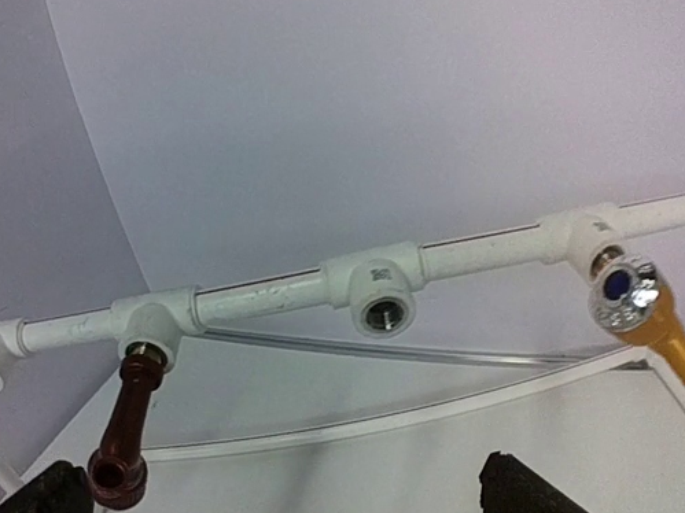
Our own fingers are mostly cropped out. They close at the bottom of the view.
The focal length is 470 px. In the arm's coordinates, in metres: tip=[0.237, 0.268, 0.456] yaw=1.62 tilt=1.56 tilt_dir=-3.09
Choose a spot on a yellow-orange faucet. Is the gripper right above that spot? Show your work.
Yellow-orange faucet: pixel (647, 316)
Where the gripper would land: below the image
Error right in the image ≈ 0.162 m
Error up in the image ≈ 0.085 m
Image right, in the arm's axes = (cos(yaw), sin(yaw)) = (cos(1.62), sin(1.62)) = (-0.049, 0.999)
Image up, in the arm's axes = (-sin(yaw), cos(yaw)) = (-0.999, -0.049)
Move = error right × image right + error up × image up = 0.162 × (-0.049, 0.999) + 0.085 × (-0.999, -0.049) = (-0.093, 0.158) m
New position = tip + move = (0.237, 0.268) + (-0.093, 0.158) = (0.144, 0.426) m
Distance to move = √((-0.093)² + 0.158²) = 0.183 m
Lined up (within 0.02 m)? 0.183 ≥ 0.02, so no
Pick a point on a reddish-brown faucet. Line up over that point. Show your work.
Reddish-brown faucet: pixel (122, 432)
Where the gripper would land: below the image
Error right in the image ≈ -0.107 m
Error up in the image ≈ 0.099 m
Image right, in the arm's axes = (cos(yaw), sin(yaw)) = (cos(1.62), sin(1.62)) = (-0.049, 0.999)
Image up, in the arm's axes = (-sin(yaw), cos(yaw)) = (-0.999, -0.049)
Move = error right × image right + error up × image up = -0.107 × (-0.049, 0.999) + 0.099 × (-0.999, -0.049) = (-0.094, -0.112) m
New position = tip + move = (0.237, 0.268) + (-0.094, -0.112) = (0.143, 0.156) m
Distance to move = √((-0.094)² + (-0.112)²) = 0.146 m
Lined up before the move (within 0.02 m)? 0.146 ≥ 0.02, so no
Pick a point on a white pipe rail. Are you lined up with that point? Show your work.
White pipe rail: pixel (265, 292)
Where the gripper would land: below the image
Error right in the image ≈ -0.029 m
Error up in the image ≈ 0.198 m
Image right, in the arm's axes = (cos(yaw), sin(yaw)) = (cos(1.62), sin(1.62)) = (-0.049, 0.999)
Image up, in the arm's axes = (-sin(yaw), cos(yaw)) = (-0.999, -0.049)
Move = error right × image right + error up × image up = -0.029 × (-0.049, 0.999) + 0.198 × (-0.999, -0.049) = (-0.196, -0.039) m
New position = tip + move = (0.237, 0.268) + (-0.196, -0.039) = (0.041, 0.229) m
Distance to move = √((-0.196)² + (-0.039)²) = 0.200 m
Lined up (within 0.02 m)? 0.200 ≥ 0.02, so no
